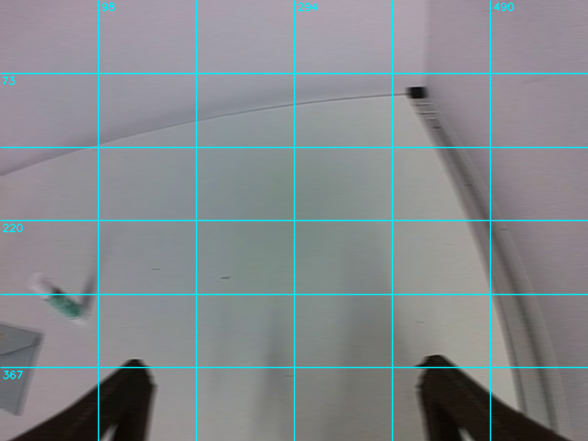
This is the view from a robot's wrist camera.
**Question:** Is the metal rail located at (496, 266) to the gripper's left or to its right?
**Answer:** Right

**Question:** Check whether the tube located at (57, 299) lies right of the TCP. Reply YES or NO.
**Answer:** NO

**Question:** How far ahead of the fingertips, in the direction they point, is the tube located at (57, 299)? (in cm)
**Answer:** 14.1 cm

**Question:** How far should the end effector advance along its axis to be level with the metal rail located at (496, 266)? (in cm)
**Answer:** 16.0 cm

